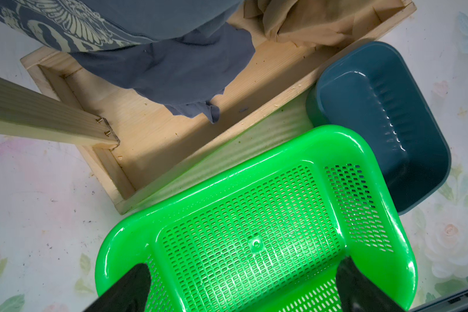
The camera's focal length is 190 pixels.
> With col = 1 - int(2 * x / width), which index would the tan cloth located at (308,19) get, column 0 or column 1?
column 0
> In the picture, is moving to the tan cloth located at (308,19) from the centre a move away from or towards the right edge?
towards
